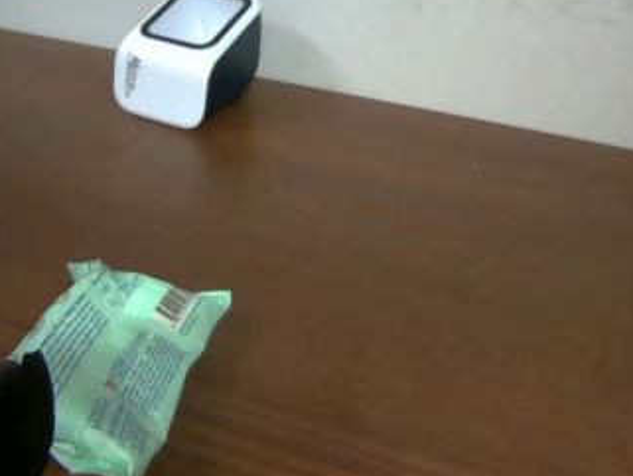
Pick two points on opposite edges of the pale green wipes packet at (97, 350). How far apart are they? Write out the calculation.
True size ≈ 6.7 cm
Opposite edges: (41, 316), (176, 399)
Size in the image = √((176 - 41)² + (399 - 316)²) = 158 px
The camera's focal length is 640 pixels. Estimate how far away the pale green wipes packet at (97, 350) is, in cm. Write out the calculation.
Depth = focal length × true size / size in the image = 640 × 6.7 / 158 = 27.1 cm
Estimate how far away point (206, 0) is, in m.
0.57
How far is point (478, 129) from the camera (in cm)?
60.0
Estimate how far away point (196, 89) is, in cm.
52.1
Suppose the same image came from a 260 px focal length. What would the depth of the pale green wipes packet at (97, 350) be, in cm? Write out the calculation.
Depth = focal length × true size / size in the image = 260 × 6.7 / 158 = 11.0 cm
